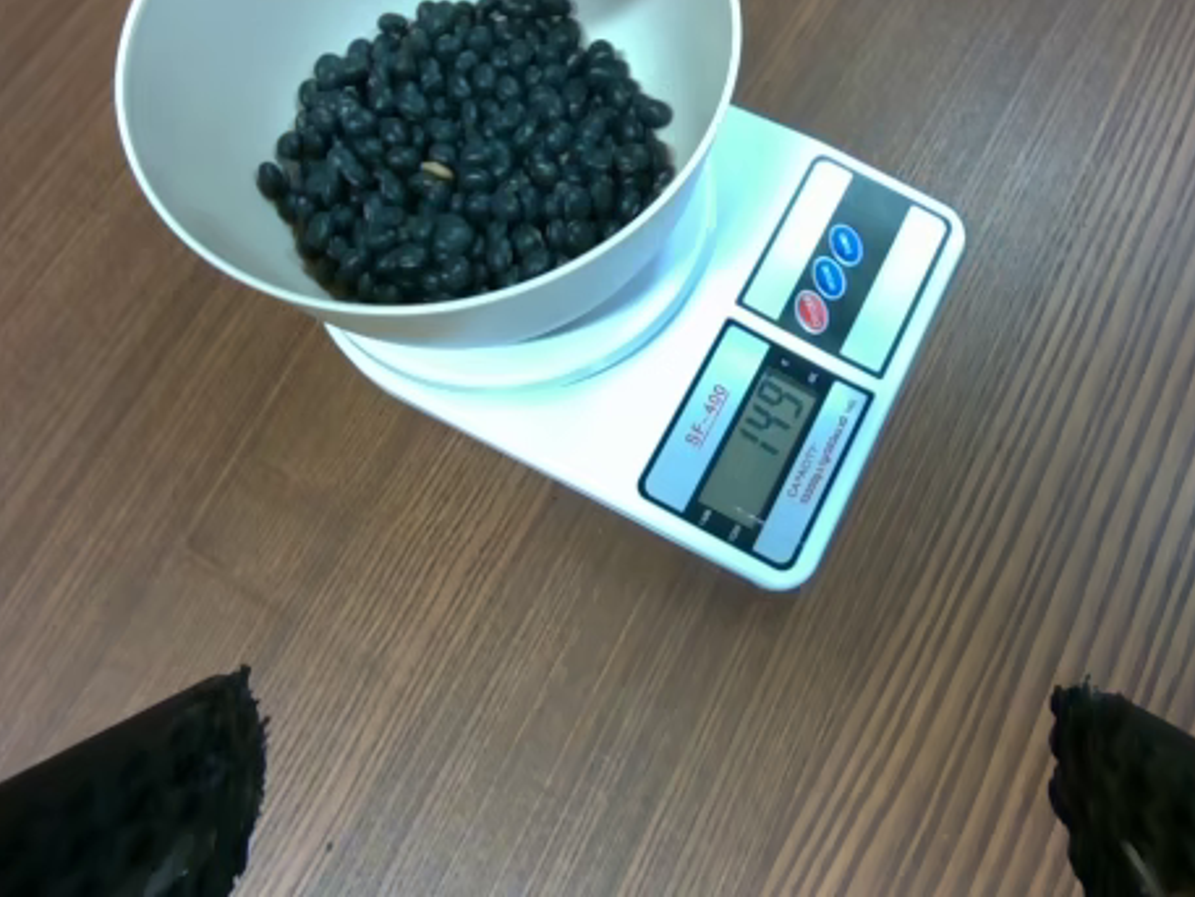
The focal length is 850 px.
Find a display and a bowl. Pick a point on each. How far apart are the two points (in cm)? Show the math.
Display: at (764, 435), depth ≈ 27.9 cm
Bowl: at (236, 16), depth ≈ 25.7 cm
Difference in the image plane ≈ 20.7 cm
Depth difference = 27.9 - 25.7 = 2.2 cm
Straight-line distance = sqrt(difference in the image plane^2 + depth difference^2) = sqrt(20.7^2 + 2.2^2) = 20.8 cm
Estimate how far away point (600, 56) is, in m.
0.289
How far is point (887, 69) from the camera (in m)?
0.345
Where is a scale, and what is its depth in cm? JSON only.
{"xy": [694, 404], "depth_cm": 27.9}
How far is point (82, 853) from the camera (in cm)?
6.8
